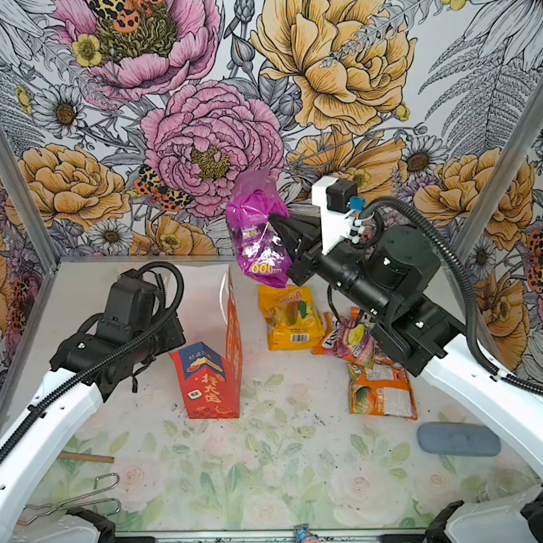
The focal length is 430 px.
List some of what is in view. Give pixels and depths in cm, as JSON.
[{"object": "grey blue oval pad", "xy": [427, 434], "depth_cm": 89.6}, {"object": "wooden toy mallet", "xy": [65, 455], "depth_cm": 87.1}, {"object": "metal wire tongs", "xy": [64, 504], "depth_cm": 81.4}]
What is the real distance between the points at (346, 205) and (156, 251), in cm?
85.2
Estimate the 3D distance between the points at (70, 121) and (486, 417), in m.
0.972
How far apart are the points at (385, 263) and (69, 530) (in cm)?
56.0
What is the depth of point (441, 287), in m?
1.203
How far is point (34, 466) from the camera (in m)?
0.444
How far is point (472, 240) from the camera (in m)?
1.205
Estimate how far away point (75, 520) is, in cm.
65.4
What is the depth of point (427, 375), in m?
0.507
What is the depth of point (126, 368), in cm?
55.4
